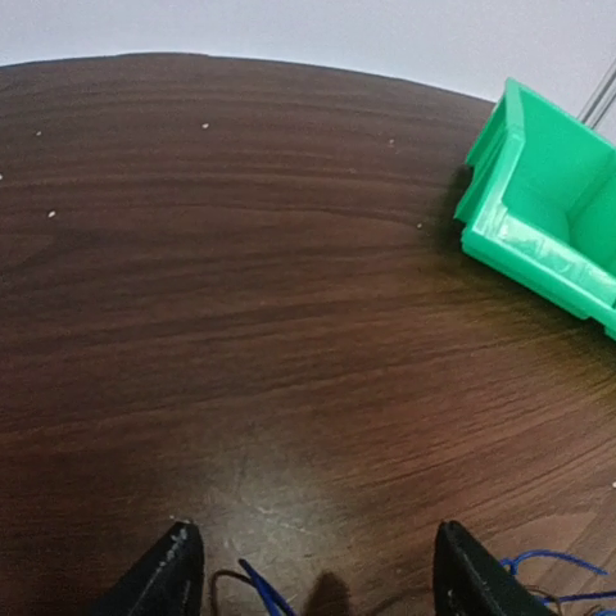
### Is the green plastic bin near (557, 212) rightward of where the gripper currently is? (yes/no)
Yes.

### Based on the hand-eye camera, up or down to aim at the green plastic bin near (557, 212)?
Up, as the camera sees it.

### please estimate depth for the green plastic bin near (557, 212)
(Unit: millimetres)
328 millimeters, roughly.

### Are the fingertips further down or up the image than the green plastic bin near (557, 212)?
The fingertips are further down in the image.

